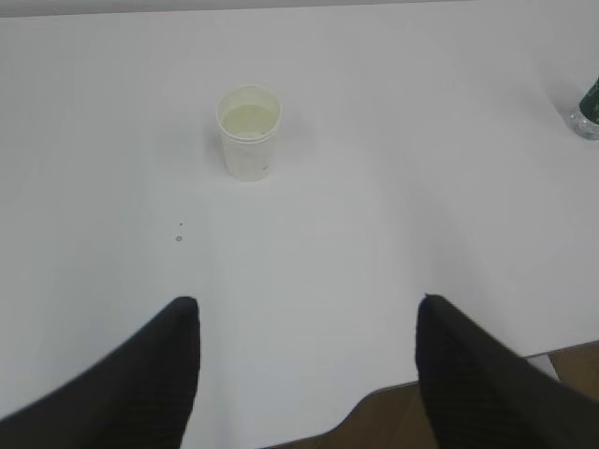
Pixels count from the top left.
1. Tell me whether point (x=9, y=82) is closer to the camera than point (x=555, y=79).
Yes.
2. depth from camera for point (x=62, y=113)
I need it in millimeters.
562 millimetres.
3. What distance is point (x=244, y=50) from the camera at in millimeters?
658 millimetres.
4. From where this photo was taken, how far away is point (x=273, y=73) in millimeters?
638 millimetres.
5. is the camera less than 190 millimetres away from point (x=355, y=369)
No.
